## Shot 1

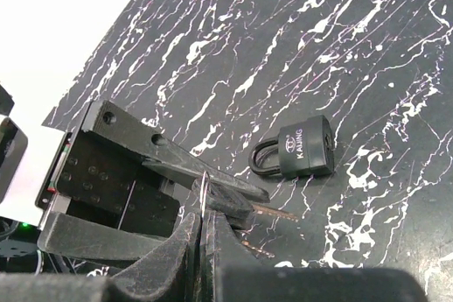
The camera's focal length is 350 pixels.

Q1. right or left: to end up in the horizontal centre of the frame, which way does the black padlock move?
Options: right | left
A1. left

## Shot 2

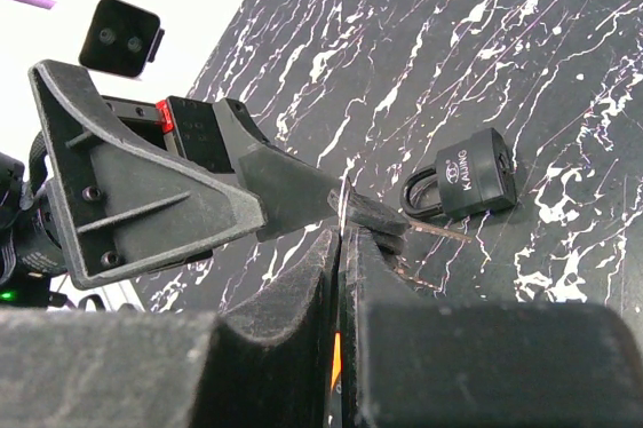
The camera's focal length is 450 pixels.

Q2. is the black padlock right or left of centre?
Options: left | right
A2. right

